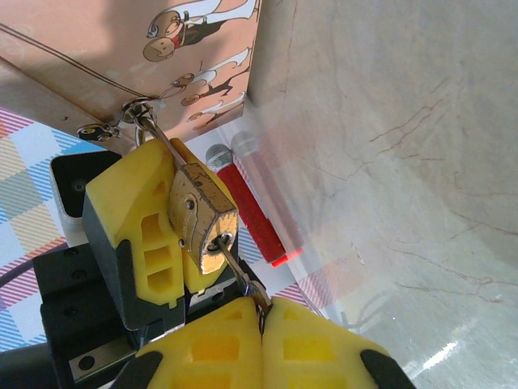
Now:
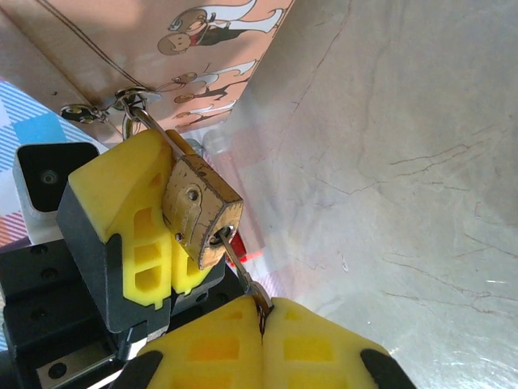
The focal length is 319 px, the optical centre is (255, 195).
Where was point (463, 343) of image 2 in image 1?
[480, 338]
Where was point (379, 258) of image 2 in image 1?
[385, 247]
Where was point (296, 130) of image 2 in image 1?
[290, 120]
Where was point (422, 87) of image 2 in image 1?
[375, 47]
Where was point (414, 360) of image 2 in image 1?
[441, 358]
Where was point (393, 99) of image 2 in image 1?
[355, 67]
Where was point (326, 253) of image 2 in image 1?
[343, 246]
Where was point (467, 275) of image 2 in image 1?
[465, 260]
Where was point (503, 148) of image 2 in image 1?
[463, 103]
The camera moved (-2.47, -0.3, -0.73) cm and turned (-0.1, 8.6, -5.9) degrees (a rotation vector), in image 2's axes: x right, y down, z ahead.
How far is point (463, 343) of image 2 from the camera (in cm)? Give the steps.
In image 1: (480, 338)
Lens distortion: small
Corrected for the turn = (480, 338) rotated by (0.1, -8.6, 5.9) degrees = (401, 344)
Parallax in x = 401 - 463 = -62 px
Pixels from centre = 401 - 255 = 146 px
Depth = (focal length * move right - pixels from centre * move ahead) / parallax = (319 * (-2.47) - 146 * (-0.73)) / (-62) = (-787.93 - (-106.58)) / (-62) = -681.35 / (-62) = 11.0 cm
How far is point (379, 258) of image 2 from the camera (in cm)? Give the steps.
In image 1: (385, 247)
Lens distortion: small
Corrected for the turn = (385, 247) rotated by (0.1, -8.6, 5.9) degrees = (326, 254)
Parallax in x = 326 - 379 = -53 px
Pixels from centre = 326 - 255 = 71 px
Depth = (focal length * move right - pixels from centre * move ahead) / parallax = (319 * (-2.47) - 71 * (-0.73)) / (-53) = (-787.93 - (-51.83)) / (-53) = -736.1 / (-53) = 13.9 cm
